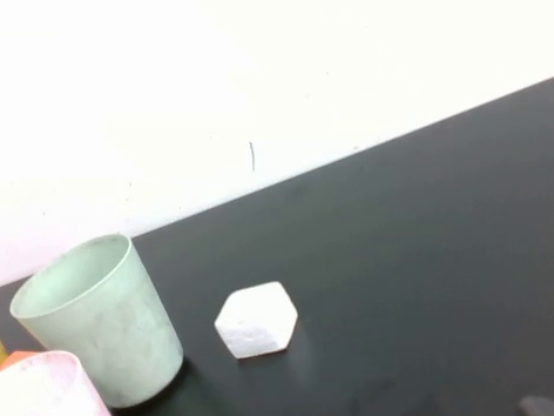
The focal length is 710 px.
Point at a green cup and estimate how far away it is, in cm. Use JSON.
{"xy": [102, 320], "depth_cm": 38.9}
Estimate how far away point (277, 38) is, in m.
0.564
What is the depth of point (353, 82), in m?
0.575
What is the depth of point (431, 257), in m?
0.404
